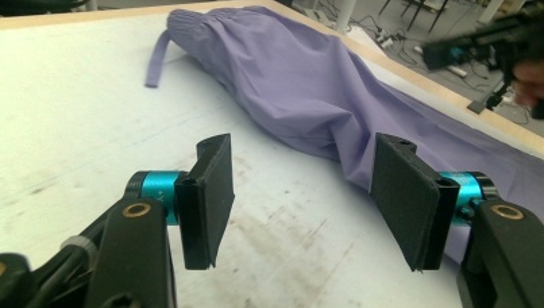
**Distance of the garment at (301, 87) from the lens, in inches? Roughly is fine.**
Around 12 in

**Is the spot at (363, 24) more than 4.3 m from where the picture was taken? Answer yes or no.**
No

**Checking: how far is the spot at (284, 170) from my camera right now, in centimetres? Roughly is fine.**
Around 23 cm

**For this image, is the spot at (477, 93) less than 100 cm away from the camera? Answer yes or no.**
No

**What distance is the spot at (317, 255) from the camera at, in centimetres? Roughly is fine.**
Around 18 cm

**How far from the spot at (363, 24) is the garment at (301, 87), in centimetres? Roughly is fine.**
Around 271 cm

